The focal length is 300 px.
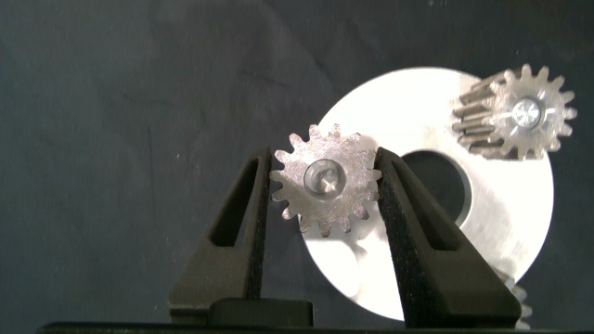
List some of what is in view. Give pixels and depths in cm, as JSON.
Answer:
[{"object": "white disc", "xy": [506, 237], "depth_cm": 16.7}]

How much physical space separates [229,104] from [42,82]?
0.363 feet

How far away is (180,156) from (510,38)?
200mm

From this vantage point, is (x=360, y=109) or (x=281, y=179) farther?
(x=360, y=109)

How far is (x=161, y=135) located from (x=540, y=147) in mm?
194

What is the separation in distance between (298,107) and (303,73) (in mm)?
19

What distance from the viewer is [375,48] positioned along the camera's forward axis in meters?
0.17

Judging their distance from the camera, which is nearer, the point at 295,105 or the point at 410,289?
the point at 410,289

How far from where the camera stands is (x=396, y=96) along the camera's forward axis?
0.17 metres

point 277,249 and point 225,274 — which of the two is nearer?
point 225,274

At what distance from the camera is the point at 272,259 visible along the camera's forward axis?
0.17m

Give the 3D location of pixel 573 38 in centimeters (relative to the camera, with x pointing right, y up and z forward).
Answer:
(15.6, 7.2, 16.9)

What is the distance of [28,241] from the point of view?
17.6 cm

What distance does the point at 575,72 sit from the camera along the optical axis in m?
0.17

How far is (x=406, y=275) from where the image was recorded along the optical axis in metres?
0.09

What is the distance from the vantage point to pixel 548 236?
0.563 ft

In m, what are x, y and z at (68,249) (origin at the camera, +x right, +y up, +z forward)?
(-0.134, -0.049, 0.175)

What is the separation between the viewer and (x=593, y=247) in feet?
0.56
